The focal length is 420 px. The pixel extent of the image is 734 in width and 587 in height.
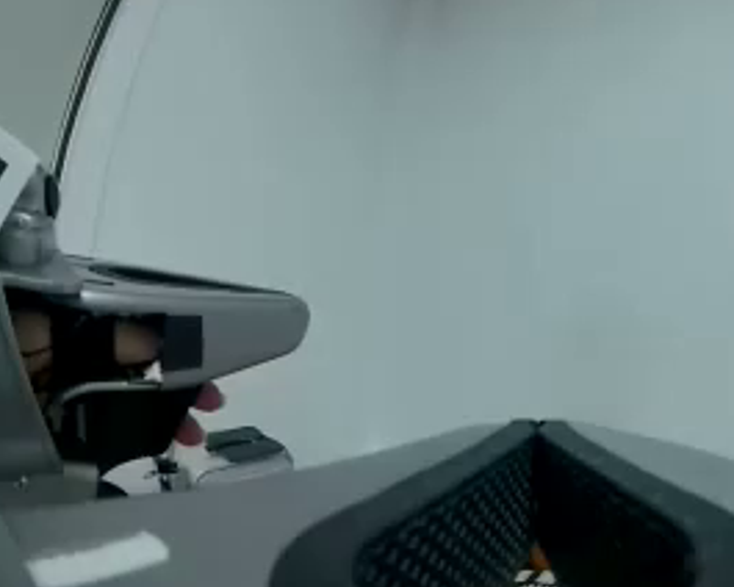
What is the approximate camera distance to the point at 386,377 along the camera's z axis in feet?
5.32

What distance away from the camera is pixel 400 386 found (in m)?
1.57

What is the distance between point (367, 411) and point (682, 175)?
1402mm

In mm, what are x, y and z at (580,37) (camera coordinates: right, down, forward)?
(622, -824, 1050)

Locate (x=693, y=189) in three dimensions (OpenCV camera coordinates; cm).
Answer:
(81.3, -25.3, 81.5)

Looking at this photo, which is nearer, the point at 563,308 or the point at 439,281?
the point at 563,308

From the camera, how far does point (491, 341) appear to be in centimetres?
128.3

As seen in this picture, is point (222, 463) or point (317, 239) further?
point (317, 239)

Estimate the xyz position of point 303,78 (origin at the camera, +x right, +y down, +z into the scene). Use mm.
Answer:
(-249, -693, 1355)

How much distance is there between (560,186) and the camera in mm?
1106

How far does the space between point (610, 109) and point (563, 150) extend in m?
0.19

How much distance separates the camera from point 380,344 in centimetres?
164.5

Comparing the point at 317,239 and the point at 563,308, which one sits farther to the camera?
the point at 317,239

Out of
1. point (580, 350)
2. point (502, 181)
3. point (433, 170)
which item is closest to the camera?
point (580, 350)

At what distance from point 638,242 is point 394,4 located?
137.4 centimetres

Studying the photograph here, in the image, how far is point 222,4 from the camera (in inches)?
44.58

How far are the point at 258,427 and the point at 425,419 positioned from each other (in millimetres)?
548

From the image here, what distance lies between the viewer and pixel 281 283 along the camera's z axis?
1.45 m

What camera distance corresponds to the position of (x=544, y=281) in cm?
114.8

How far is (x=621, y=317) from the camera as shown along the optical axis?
0.97 metres

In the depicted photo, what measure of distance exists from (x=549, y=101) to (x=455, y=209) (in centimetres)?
48.5

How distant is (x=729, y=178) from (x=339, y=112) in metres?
1.30

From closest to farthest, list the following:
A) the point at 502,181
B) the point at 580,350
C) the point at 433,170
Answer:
1. the point at 580,350
2. the point at 502,181
3. the point at 433,170
